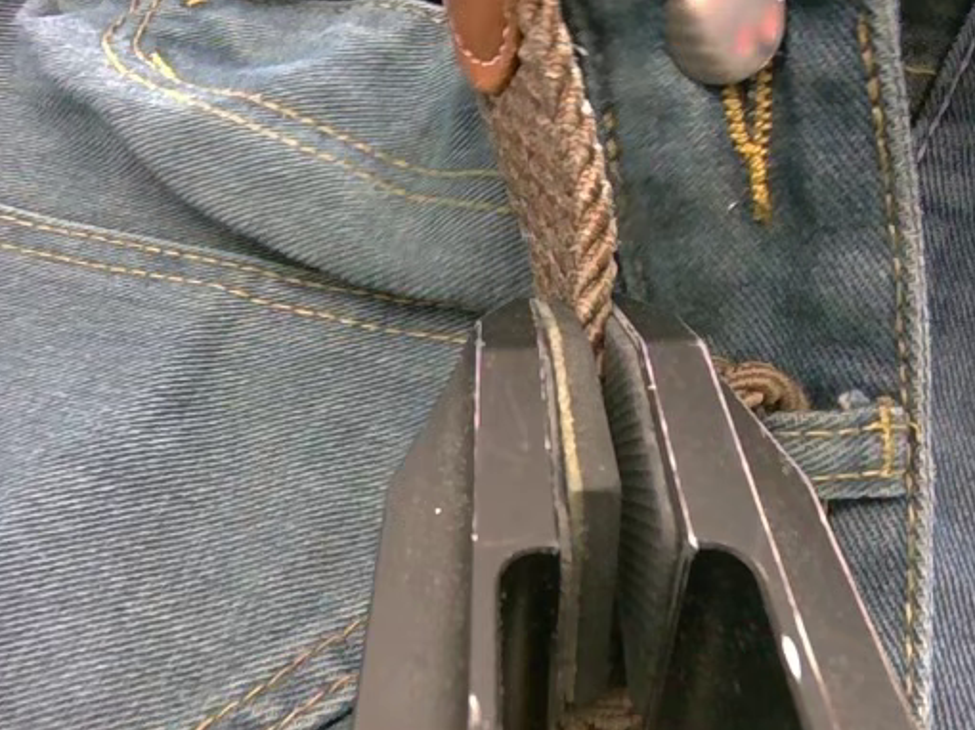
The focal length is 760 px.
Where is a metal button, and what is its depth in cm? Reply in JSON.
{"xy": [725, 6], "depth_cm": 8.6}
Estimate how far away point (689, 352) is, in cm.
7.3
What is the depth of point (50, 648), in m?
0.104
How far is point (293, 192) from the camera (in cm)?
12.0
